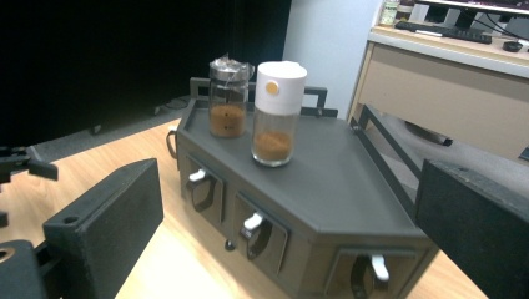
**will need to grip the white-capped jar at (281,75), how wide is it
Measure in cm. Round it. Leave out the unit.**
6

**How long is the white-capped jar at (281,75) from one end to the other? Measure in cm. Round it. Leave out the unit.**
14

